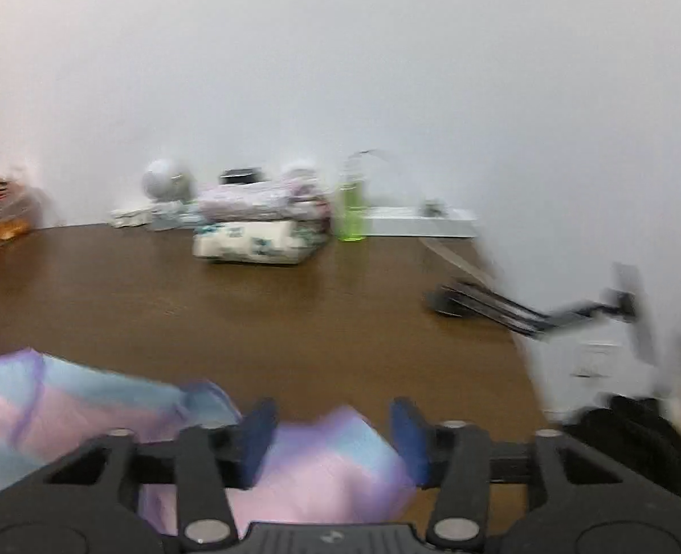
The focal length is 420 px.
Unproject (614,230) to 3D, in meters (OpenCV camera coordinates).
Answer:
(0.519, -0.098, 0.696)

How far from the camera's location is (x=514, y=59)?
0.618m

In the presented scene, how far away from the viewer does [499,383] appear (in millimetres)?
329

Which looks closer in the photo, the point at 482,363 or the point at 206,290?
the point at 482,363

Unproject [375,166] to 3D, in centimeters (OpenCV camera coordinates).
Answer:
(6.1, -19.3, 73.4)

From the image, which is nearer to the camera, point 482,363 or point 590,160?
point 482,363

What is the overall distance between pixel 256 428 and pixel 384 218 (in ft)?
1.948

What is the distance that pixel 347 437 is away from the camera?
0.885 feet

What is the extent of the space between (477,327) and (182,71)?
0.688 m

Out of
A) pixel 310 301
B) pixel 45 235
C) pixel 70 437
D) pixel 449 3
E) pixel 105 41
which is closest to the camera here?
pixel 70 437

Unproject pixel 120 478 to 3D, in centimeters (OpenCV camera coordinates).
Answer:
(-4.0, 3.6, 6.4)

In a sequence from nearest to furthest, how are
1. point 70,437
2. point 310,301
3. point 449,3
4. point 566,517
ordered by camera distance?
point 566,517, point 70,437, point 310,301, point 449,3

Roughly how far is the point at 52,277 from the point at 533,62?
86.3 centimetres

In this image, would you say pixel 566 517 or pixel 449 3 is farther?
pixel 449 3

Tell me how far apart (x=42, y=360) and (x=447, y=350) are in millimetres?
398

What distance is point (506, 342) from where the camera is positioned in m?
0.386

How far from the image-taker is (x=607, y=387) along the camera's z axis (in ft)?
2.688

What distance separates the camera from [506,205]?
718mm

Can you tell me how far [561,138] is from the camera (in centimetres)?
65.5

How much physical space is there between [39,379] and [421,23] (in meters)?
0.729

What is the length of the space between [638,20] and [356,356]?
0.774 meters

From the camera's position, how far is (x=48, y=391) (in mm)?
306

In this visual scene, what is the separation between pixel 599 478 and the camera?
66 mm
